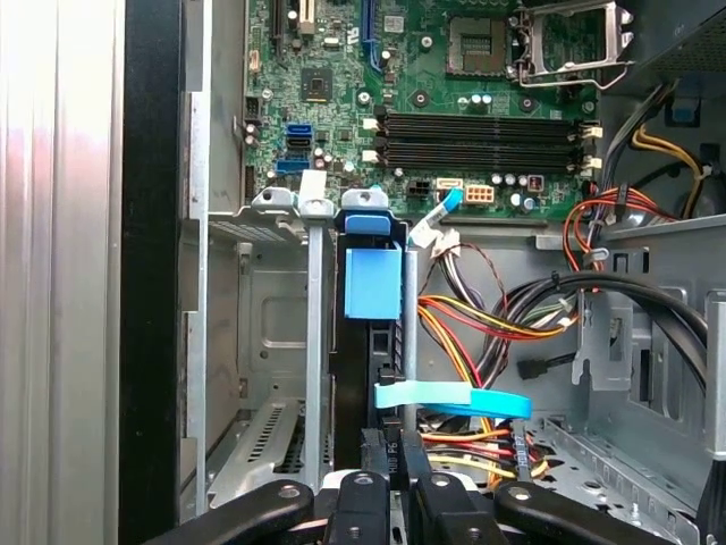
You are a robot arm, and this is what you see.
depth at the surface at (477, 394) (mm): 171
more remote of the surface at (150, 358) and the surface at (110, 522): surface at (110, 522)
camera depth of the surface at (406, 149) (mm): 310
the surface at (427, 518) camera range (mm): 101
